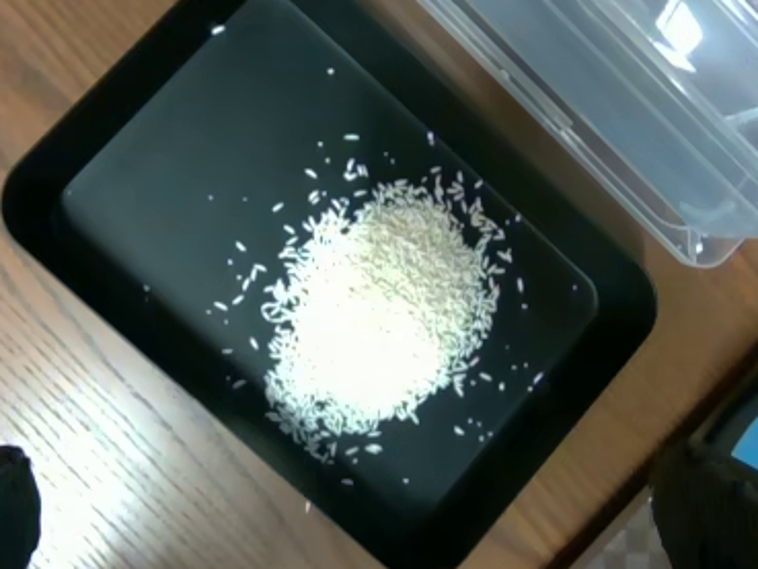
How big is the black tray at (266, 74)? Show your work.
Real span ≈ 28.7 cm
Edges: (121, 62), (552, 449)
Span in the image = √((552 − 121)² + (449 − 62)²) = 579 px
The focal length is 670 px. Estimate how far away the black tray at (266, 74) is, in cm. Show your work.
Depth = focal length × real span / span in the image = 670 × 28.7 / 579 = 33.2 cm
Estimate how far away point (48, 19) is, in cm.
34.0
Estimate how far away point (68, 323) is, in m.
0.334
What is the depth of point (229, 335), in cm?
34.0
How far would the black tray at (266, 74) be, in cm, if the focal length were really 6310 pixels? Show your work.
Depth = focal length × real span / span in the image = 6310 × 28.7 / 579 = 312.8 cm
